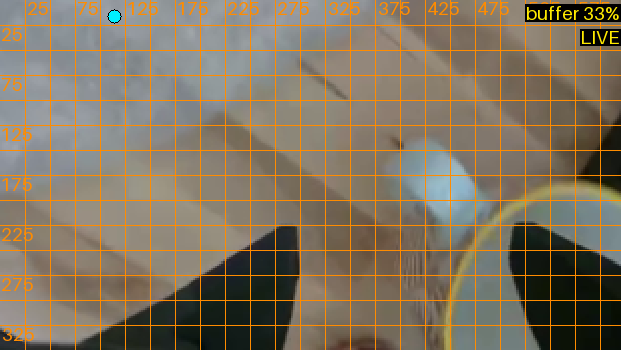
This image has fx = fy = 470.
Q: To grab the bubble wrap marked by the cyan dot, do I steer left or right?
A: left
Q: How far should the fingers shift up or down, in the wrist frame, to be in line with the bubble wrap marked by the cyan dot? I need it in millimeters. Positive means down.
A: -42
